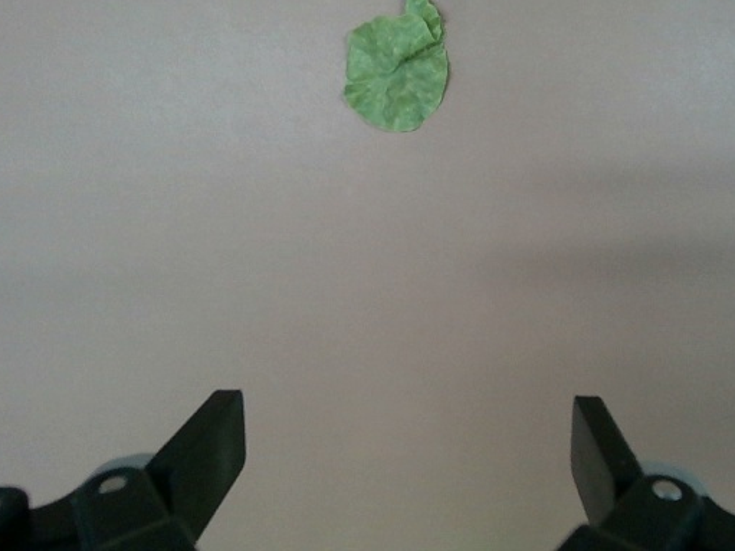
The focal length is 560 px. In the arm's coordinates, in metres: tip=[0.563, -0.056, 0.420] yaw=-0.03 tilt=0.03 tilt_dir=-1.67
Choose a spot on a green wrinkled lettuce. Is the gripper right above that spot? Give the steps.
Green wrinkled lettuce: pixel (397, 53)
Spot straight below the gripper: (436, 221)
Error right in the image ≈ -0.033 m
Error up in the image ≈ 0.170 m
Image right, in the arm's axes = (cos(yaw), sin(yaw)) = (cos(-0.03), sin(-0.03)) = (1.000, -0.030)
Image up, in the arm's axes = (-sin(yaw), cos(yaw)) = (0.030, 1.000)
Move = error right * image right + error up * image up = -0.033 * (1.000, -0.030) + 0.170 * (0.030, 1.000) = (-0.028, 0.171) m
New position = tip + move = (0.563, -0.056) + (-0.028, 0.171) = (0.535, 0.115) m
Length of the move = sqrt((-0.028)^2 + 0.171^2) = 0.173 m
Lined up (within 0.02 m)? 0.173 >= 0.02, so no
